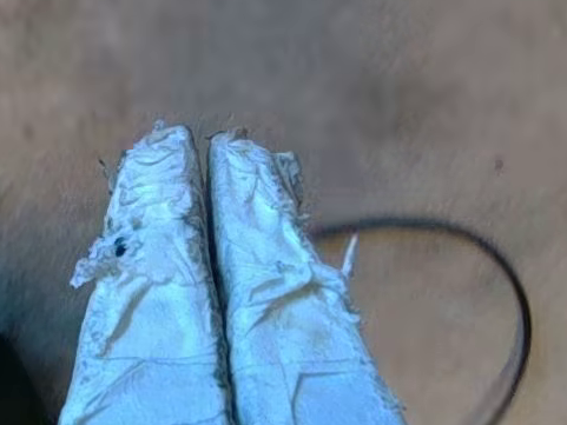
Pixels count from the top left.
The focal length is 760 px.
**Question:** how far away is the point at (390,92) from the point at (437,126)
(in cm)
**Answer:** 3.9

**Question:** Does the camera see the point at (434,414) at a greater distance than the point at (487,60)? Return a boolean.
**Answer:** True

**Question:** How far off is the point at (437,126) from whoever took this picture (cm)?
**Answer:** 49.0

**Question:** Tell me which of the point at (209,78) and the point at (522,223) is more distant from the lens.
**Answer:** point at (522,223)

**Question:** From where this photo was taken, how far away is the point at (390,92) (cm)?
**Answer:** 47.3

